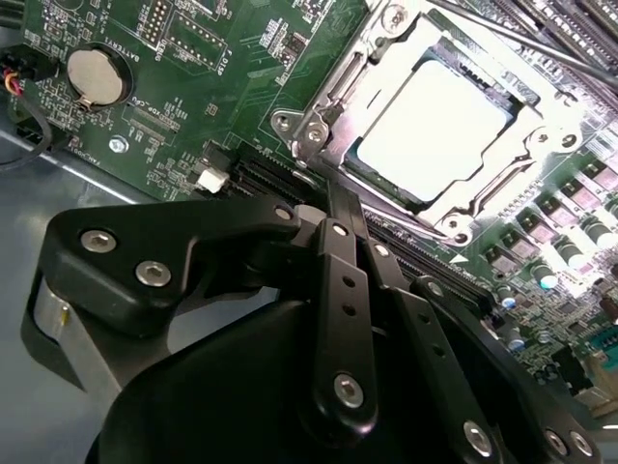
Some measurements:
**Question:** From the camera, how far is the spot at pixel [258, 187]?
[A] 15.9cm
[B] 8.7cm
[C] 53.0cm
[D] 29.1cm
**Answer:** [A]

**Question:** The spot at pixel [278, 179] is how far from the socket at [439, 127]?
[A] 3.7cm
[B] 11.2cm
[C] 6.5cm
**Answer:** [C]

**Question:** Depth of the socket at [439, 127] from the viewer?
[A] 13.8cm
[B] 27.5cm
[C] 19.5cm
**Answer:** [A]

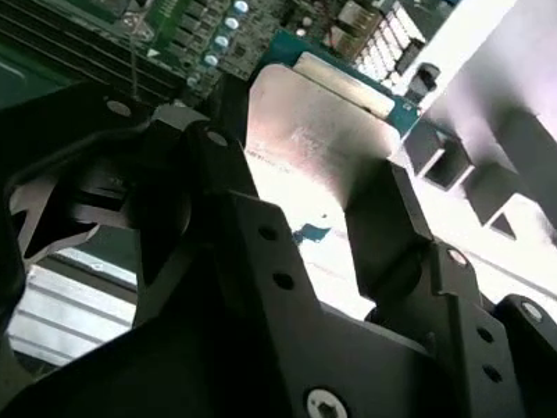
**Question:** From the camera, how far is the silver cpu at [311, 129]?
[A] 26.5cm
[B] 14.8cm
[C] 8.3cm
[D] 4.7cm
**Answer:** [B]

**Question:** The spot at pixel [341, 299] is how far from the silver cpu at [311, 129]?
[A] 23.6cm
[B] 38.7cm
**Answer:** [B]

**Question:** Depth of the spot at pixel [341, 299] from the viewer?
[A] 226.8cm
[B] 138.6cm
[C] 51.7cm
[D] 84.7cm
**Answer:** [C]

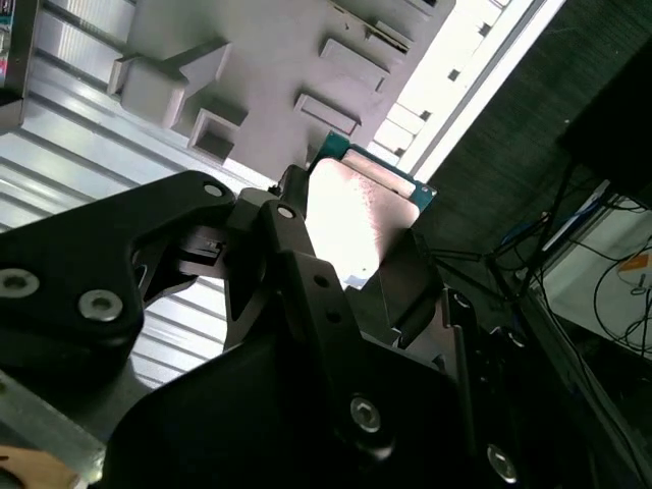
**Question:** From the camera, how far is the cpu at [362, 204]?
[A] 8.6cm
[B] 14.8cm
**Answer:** [B]

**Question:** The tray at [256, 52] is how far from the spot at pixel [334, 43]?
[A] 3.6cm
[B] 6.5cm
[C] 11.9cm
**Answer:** [B]

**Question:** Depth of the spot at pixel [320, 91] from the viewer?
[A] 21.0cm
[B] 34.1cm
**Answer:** [B]

